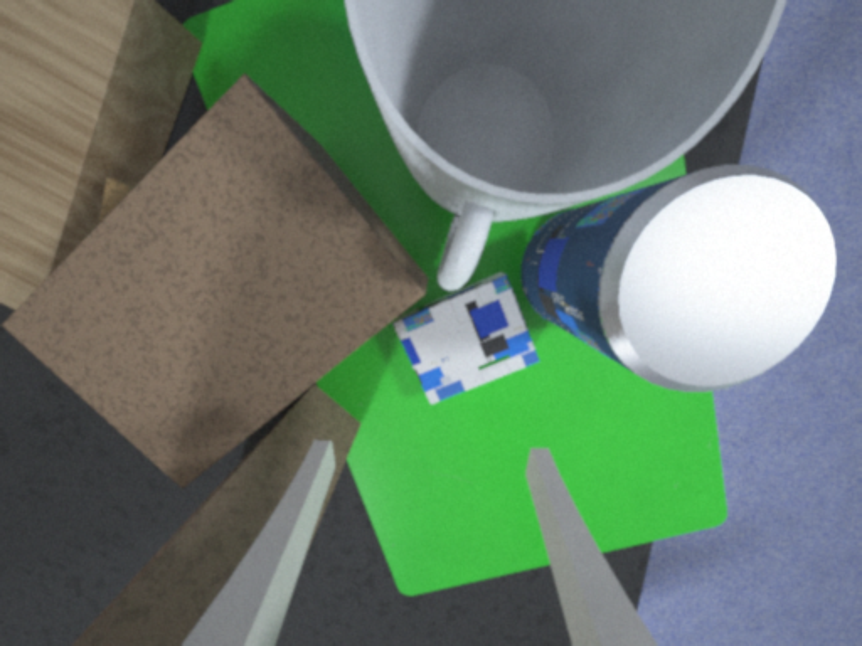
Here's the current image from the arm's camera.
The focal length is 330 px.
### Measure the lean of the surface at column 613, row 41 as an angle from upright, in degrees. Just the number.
3

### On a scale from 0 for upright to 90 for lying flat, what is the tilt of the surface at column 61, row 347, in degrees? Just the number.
90

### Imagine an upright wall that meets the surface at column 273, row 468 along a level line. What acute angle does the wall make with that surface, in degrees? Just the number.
0

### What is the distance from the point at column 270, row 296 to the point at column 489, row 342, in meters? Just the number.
0.12

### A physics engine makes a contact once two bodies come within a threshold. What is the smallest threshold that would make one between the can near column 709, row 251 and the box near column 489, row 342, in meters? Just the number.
0.01

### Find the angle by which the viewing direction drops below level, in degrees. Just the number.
78

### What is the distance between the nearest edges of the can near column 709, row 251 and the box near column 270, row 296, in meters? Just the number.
0.06

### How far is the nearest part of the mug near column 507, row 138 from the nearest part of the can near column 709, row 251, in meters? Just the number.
0.01

